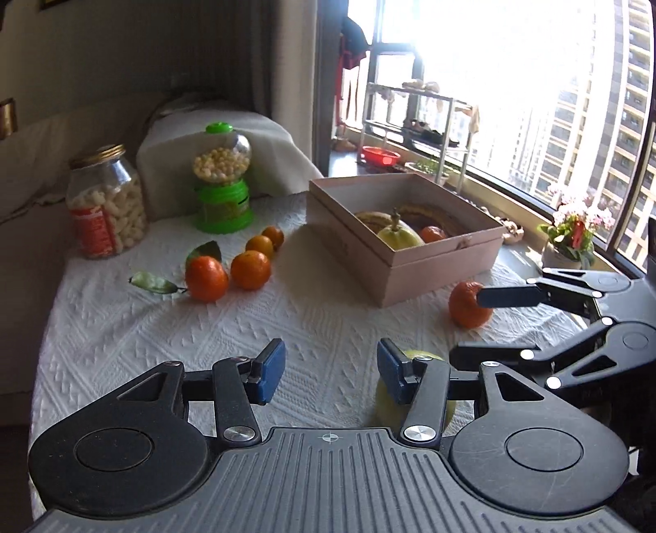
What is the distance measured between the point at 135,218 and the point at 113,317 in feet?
0.542

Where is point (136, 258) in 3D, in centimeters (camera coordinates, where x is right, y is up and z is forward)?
(-25.4, 1.5, 35.0)

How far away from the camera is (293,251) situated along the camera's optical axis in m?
0.389

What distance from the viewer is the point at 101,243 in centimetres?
32.9

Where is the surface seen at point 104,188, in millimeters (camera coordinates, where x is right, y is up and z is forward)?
(-293, 107, 313)

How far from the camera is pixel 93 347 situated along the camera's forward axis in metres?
0.228

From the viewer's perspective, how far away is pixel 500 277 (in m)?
0.379

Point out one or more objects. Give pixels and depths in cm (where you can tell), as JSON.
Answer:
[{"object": "open pink box", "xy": [431, 275], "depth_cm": 32.3}, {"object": "single orange", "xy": [465, 304], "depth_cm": 28.2}, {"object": "green candy dispenser", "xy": [222, 181], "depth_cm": 38.1}, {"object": "yellow-green fruit", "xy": [393, 413]}, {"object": "flower pot", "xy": [570, 242], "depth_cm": 124.1}]

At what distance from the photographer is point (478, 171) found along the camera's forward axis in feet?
6.718

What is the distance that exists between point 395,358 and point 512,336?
248mm

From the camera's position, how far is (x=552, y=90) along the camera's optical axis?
138.2 centimetres

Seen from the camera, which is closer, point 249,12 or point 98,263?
point 98,263

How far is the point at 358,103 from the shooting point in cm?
300.4

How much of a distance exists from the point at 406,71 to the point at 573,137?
1636mm

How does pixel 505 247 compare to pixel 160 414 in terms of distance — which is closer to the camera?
pixel 160 414

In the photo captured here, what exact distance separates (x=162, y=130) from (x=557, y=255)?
175.5 cm

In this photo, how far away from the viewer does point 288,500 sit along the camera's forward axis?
0.140ft

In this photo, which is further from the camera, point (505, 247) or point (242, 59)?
point (505, 247)
